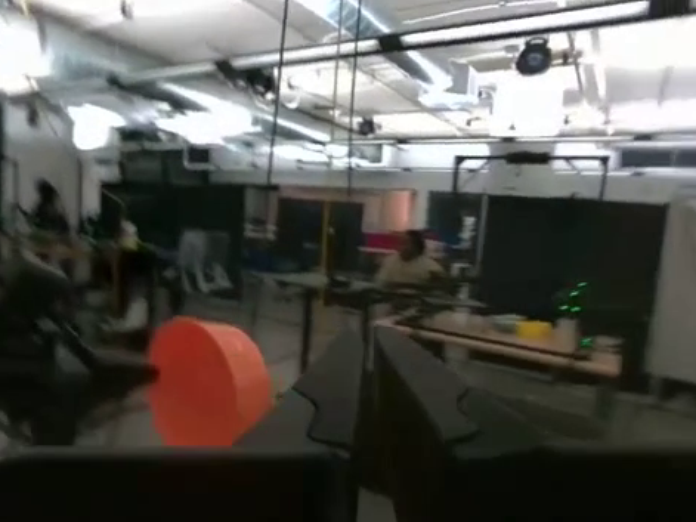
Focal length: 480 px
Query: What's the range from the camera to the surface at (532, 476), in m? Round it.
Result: 0.05 m
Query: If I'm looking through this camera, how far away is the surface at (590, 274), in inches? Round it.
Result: 177 in
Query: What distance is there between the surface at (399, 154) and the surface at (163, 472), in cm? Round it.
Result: 528 cm
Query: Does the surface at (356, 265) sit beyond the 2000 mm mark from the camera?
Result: yes
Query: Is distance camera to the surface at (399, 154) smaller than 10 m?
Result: yes
